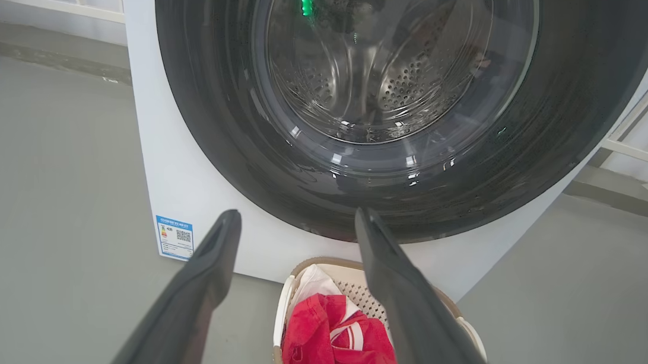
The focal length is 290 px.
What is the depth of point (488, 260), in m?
0.488
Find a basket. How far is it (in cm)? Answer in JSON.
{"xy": [343, 270], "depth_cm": 52.6}
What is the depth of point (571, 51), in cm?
26.7
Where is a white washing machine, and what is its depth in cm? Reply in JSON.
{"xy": [412, 89], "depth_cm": 36.8}
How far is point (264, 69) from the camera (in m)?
0.363
